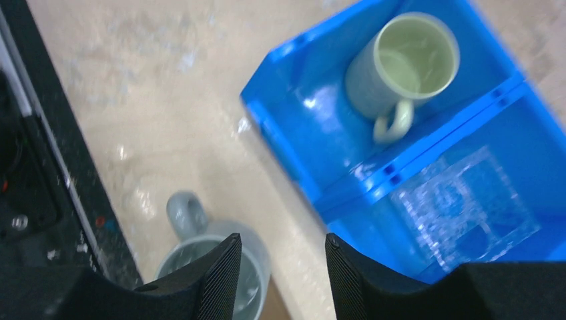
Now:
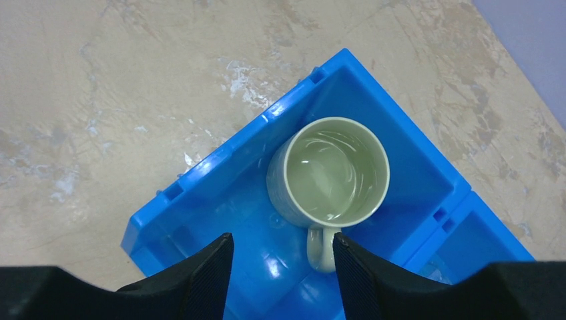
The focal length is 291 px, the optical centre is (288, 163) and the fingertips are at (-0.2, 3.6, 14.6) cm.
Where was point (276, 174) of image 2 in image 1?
[362, 61]
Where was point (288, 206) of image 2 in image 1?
[368, 87]
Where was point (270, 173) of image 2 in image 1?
[354, 64]
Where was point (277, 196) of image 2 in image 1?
[358, 82]
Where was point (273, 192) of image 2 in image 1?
[353, 82]
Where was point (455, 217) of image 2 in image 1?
[508, 98]
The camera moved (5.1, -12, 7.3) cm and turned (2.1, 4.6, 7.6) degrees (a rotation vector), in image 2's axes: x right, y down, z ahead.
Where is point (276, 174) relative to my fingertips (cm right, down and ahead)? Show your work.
Same point in image 1: (362, 61)
Lens distortion: small
With the camera's turn undone = (362, 61) rotated by (-2.1, -4.6, -7.6) degrees = (324, 67)
Disparity in y = 67 - 174 = -107 px
Pixels from centre = 67 - 163 = -96 px
Depth = (focal length × move down - pixels from centre × move ahead) / disparity = (291 × (-12) - (-96) × 7.3) / (-107) = (-3492 - (-700.8)) / (-107) = -2791.2 / (-107) = 26.1 cm
Right of the camera = (x - centre x) × depth / focal length = (276 - 288) × 26.1 / 291 = -1.1 cm
Down from the camera = (y - centre y) × depth / focal length = (174 - 163) × 26.1 / 291 = 1.0 cm
Offset = (right, down, depth) - fingertips = (-1.1, 1.0, 26.1) - (-0.2, 3.6, 14.6) = (-0.9, -2.6, 11.5) cm
Between the fingers? no
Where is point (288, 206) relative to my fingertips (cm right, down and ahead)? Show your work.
Same point in image 1: (368, 87)
Lens distortion: small
With the camera's turn undone = (368, 87) rotated by (-2.1, -4.6, -7.6) degrees = (333, 91)
Disparity in y = 91 - 206 = -115 px
Pixels from centre = 91 - 163 = -72 px
Depth = (focal length × move down - pixels from centre × move ahead) / disparity = (291 × (-12) - (-72) × 7.3) / (-115) = (-3492 - (-525.6)) / (-115) = -2966.4 / (-115) = 25.8 cm
Right of the camera = (x - centre x) × depth / focal length = (288 - 288) × 25.8 / 291 = 0.0 cm
Down from the camera = (y - centre y) × depth / focal length = (206 - 163) × 25.8 / 291 = 3.8 cm
Offset = (right, down, depth) - fingertips = (0.0, 3.8, 25.8) - (-0.2, 3.6, 14.6) = (0.2, 0.2, 11.2) cm
Between the fingers? no
